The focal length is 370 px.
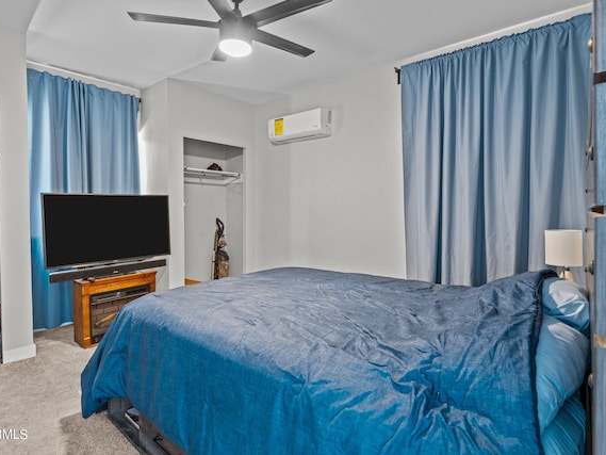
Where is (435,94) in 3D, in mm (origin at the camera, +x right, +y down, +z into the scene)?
(1159, -1173, 3305)

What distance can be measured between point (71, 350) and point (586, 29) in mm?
4710

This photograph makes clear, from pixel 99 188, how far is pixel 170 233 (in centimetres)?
88

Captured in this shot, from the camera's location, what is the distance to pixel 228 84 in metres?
4.23

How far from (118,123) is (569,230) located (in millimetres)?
4269

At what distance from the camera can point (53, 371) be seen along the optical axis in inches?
109

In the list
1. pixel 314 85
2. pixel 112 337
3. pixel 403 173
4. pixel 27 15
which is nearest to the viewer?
pixel 112 337

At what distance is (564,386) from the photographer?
1.01 metres

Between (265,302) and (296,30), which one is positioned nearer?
(265,302)

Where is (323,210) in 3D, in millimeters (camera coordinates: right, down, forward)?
(230, -198, 4302)

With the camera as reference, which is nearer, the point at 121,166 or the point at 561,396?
the point at 561,396

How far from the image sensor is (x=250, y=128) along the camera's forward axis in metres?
4.96

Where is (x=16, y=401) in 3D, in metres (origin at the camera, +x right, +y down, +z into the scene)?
(-1.84, 1.11, 2.33)

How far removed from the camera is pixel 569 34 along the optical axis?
2702mm

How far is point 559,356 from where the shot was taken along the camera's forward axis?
3.57ft

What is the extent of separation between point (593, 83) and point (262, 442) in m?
1.32

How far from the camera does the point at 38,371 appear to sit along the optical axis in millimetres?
2761

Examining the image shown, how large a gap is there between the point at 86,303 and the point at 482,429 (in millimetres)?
3390

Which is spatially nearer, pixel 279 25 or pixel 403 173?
pixel 279 25

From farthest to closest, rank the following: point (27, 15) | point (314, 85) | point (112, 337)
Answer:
1. point (314, 85)
2. point (27, 15)
3. point (112, 337)

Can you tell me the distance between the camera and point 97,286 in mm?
3403

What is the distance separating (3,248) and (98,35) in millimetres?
1877

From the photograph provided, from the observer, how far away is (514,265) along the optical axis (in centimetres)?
292
